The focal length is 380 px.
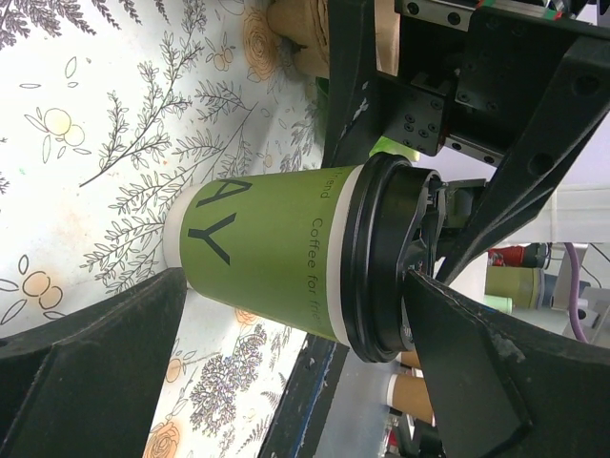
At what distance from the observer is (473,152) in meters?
0.22

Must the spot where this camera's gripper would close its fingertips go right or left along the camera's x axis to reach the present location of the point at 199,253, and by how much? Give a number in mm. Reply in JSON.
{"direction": "left", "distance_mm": 46}

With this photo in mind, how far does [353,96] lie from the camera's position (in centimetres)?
18.9

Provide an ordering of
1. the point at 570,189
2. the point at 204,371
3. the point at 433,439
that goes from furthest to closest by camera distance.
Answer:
the point at 433,439 → the point at 570,189 → the point at 204,371

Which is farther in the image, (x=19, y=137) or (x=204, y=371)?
(x=204, y=371)

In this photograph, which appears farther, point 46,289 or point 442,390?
point 46,289

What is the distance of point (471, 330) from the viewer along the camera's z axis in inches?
3.60

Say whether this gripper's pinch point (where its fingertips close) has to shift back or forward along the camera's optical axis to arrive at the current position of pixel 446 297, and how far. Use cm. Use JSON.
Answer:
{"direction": "back", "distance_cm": 3.9}

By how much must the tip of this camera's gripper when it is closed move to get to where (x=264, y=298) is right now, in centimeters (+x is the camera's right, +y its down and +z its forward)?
(-1.3, 1.1, 1.6)

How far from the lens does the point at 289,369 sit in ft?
1.08

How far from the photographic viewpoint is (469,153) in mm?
221

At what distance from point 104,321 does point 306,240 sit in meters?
0.08

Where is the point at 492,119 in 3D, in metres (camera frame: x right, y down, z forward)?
(0.101, -0.058, 0.192)

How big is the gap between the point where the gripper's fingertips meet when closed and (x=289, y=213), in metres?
0.03

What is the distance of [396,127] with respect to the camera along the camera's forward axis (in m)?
0.23

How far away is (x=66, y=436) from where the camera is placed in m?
0.07

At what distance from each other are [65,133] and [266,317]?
0.373ft

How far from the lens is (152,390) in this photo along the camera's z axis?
117 millimetres

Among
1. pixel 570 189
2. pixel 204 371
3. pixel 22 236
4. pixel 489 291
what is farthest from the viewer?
pixel 489 291

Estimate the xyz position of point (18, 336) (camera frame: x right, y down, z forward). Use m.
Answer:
(-0.060, 0.023, 0.080)

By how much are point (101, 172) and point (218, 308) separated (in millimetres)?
112

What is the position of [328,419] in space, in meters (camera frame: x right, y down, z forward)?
(0.036, 0.218, 0.435)

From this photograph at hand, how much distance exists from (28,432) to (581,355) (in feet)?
0.33

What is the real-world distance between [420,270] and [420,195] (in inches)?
1.37

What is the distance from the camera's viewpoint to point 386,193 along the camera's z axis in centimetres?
13.8

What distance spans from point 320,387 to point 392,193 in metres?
0.32
